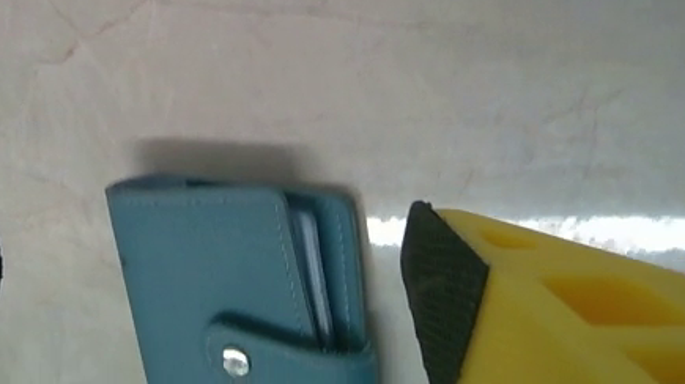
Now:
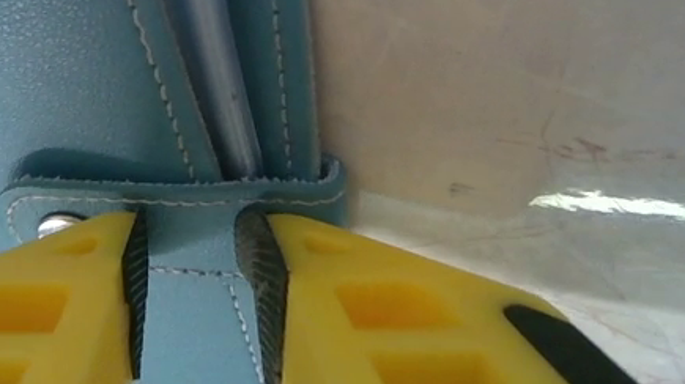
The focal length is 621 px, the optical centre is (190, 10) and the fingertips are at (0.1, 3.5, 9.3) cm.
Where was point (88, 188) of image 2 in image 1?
[250, 335]
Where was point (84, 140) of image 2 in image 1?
[251, 306]
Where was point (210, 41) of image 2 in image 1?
[312, 263]
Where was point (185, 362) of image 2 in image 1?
out of view
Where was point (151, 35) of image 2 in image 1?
[289, 257]
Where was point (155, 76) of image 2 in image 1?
[288, 278]
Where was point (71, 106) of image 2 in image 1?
[247, 287]
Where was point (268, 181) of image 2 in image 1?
[336, 353]
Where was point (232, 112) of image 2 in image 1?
[320, 302]
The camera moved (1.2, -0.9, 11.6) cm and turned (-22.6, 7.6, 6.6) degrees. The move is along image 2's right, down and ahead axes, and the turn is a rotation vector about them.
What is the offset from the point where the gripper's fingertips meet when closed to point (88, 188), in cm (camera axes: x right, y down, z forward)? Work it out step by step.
Match in image 1: (250, 335)
Lens distortion: small
With the camera's turn undone = (250, 335) rotated by (22.6, -7.6, -6.6) degrees = (184, 60)
Shift in y = 60 - 188 = -128 px
Pixels from centre = 60 - 10 = 50 px
Depth = (focal length · move down - pixels from centre · move ahead) / shift = (621 · (-0.9) - 50 · 11.6) / (-128) = (-558.9 - 580) / (-128) = -1138.9 / (-128) = 8.9 cm
Right of the camera = (x - centre x) · depth / focal length = (88 - 190) · 8.9 / 621 = -1.5 cm
Down from the camera = (y - centre y) · depth / focal length = (188 - 10) · 8.9 / 621 = 2.6 cm
From the fingertips = (right, down, depth) - fingertips = (-1.5, 2.6, 8.9) - (0.1, 3.5, 9.3) = (-1.6, -0.9, -0.4) cm
Between the fingers? maybe
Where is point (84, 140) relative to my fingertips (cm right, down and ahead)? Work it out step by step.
Match in image 1: (251, 306)
Lens distortion: small
With the camera's turn undone = (251, 306) rotated by (22.6, -7.6, -6.6) degrees = (183, 37)
Shift in y = 37 - 140 = -103 px
Pixels from centre = 37 - 10 = 27 px
Depth = (focal length · move down - pixels from centre · move ahead) / shift = (621 · (-0.9) - 27 · 11.6) / (-103) = (-558.9 - 313.2) / (-103) = -872.1 / (-103) = 8.5 cm
Right of the camera = (x - centre x) · depth / focal length = (84 - 190) · 8.5 / 621 = -1.5 cm
Down from the camera = (y - centre y) · depth / focal length = (140 - 10) · 8.5 / 621 = 1.8 cm
From the fingertips = (right, down, depth) - fingertips = (-1.5, 1.8, 8.5) - (0.1, 3.5, 9.3) = (-1.6, -1.7, -0.8) cm
Between the fingers? no
